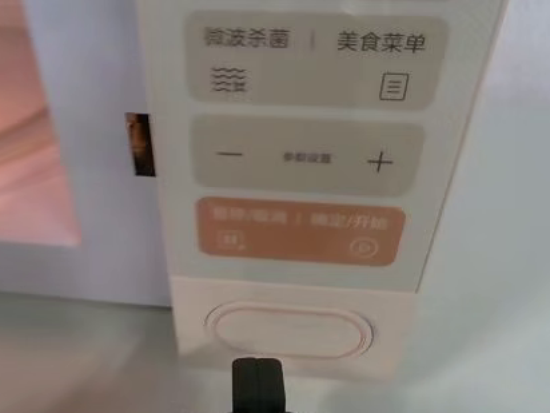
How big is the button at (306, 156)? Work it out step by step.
Physical span ≈ 5.8 cm
Edge pixels: (193, 151), (418, 161)
Apparent span = sqrt((418 - 193)^2 + (161 - 151)^2) = 225 px
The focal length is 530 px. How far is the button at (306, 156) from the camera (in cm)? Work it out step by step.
Depth = focal length * physical span / apparent span = 530 * 5.8 / 225 = 13.7 cm
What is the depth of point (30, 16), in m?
0.123
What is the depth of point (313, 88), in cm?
12.4
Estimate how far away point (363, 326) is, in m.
0.175
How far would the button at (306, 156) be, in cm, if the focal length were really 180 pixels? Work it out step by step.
Depth = focal length * physical span / apparent span = 180 * 5.8 / 225 = 4.6 cm
